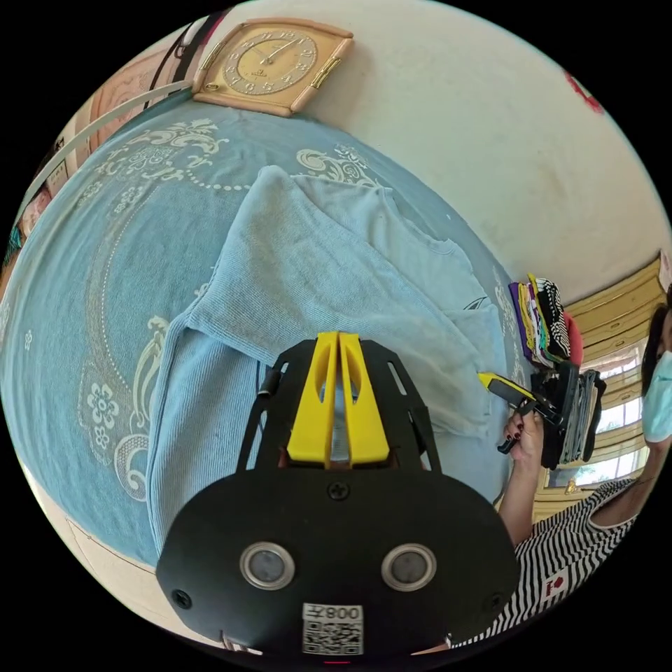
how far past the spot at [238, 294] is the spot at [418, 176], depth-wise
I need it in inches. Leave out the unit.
14.1
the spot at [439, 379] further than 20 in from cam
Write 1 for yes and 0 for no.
0
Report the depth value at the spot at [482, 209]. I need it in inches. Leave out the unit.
22.1
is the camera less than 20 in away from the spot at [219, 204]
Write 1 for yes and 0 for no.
1
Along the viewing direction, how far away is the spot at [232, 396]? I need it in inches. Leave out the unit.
5.8
